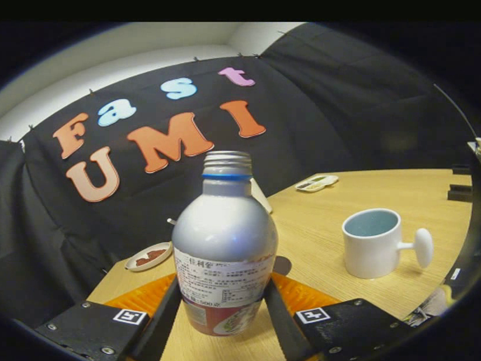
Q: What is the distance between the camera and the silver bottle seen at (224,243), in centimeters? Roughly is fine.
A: around 9 cm
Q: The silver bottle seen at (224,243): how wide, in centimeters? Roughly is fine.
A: around 6 cm
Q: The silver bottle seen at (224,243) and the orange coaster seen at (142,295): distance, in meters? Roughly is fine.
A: around 0.07 m
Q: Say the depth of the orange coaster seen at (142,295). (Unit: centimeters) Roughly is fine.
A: around 10 cm
